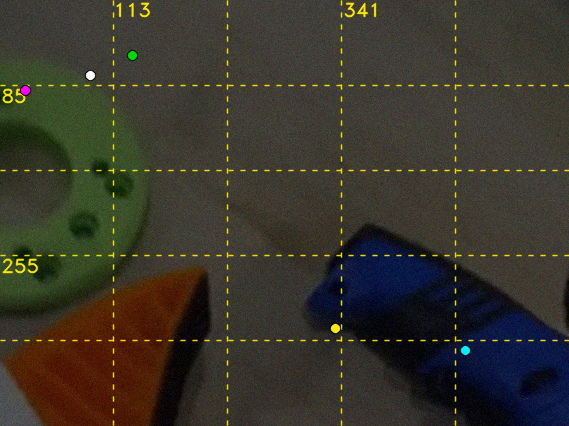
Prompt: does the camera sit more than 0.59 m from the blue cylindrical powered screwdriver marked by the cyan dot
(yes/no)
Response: No.

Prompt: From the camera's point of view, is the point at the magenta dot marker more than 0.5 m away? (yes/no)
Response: No.

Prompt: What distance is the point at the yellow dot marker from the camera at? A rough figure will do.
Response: Approximately 0.32 m.

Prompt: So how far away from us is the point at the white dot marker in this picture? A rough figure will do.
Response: Approximately 0.32 m.

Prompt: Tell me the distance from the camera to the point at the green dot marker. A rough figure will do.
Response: Approximately 0.33 m.

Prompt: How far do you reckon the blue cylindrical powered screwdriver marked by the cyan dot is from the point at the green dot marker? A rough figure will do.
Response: Approximately 0.17 m.

